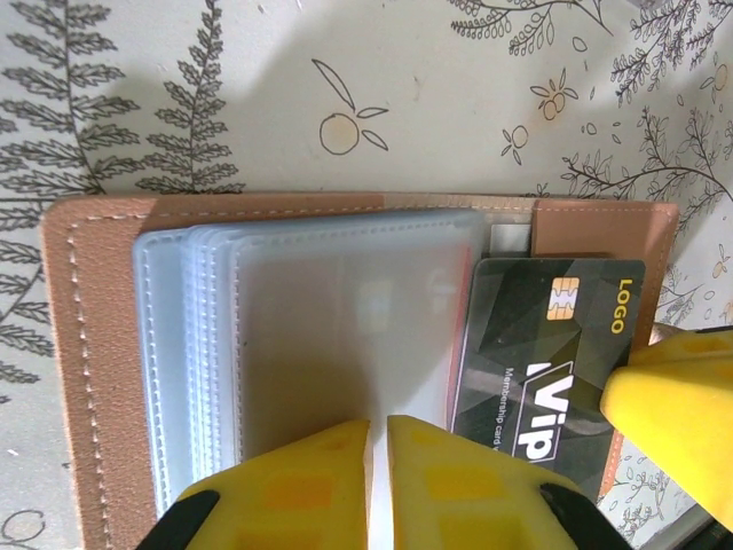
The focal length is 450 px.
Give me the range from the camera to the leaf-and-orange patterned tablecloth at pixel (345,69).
3 in

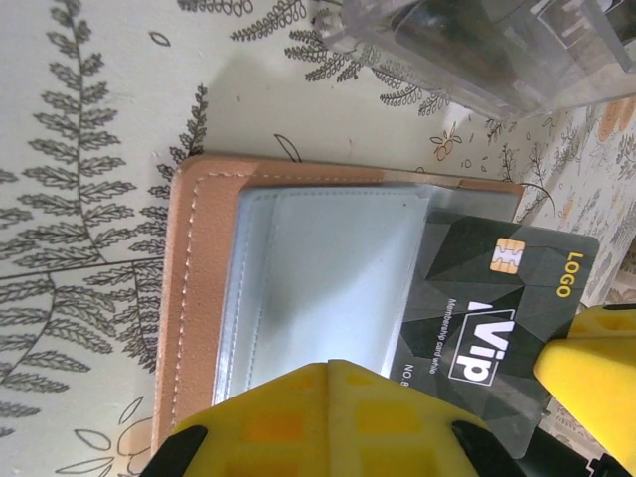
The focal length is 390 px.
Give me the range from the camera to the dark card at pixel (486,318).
5 in

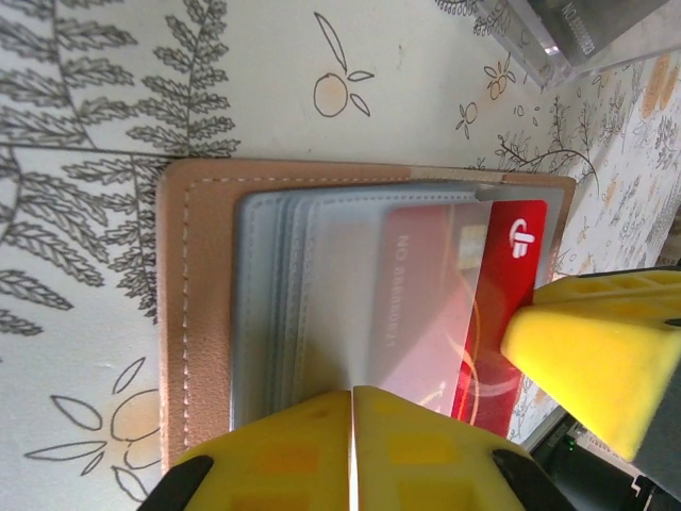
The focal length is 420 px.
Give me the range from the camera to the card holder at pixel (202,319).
3 in

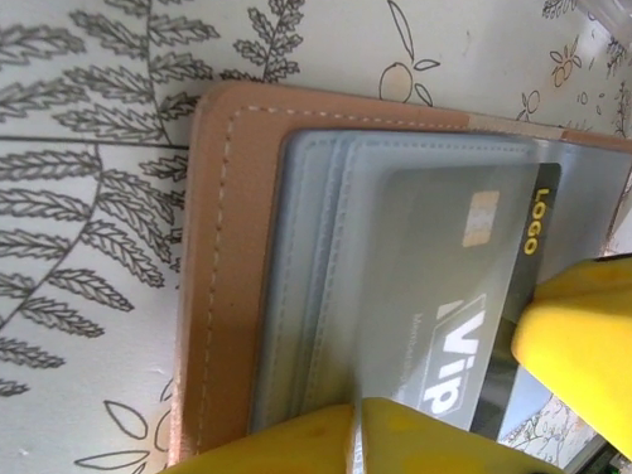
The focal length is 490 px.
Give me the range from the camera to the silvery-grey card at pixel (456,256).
4 in

